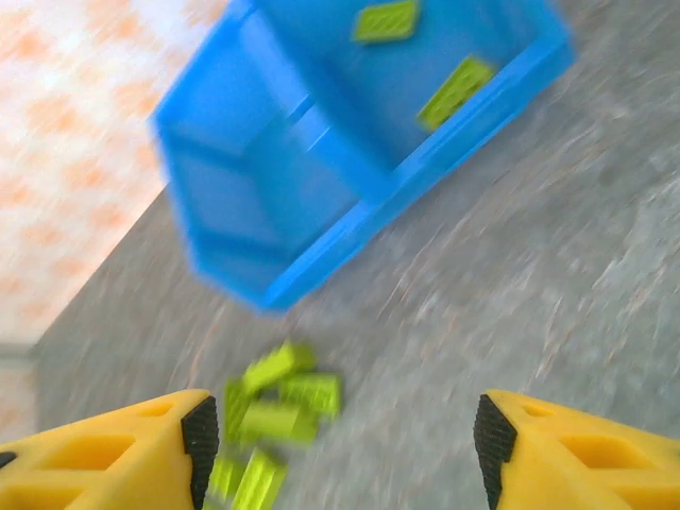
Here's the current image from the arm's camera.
Query: Would sliding the small green lego @ <266, 473> leftward in the image start closing the horizontal gap to the lime green lego @ <473, 73>?
A) no
B) yes
Result: A
Query: Which horizontal direction in the image must a gripper holding the lime green lego @ <473, 73> go to deliver it to the small green lego @ <266, 473>, left or right?
A) left
B) right
Result: A
Query: If a horizontal line swept up the image from its bottom edge, which would it touch first, the green brick @ <291, 358> or the small green lego @ <266, 473>?
A) the green brick
B) the small green lego
Result: B
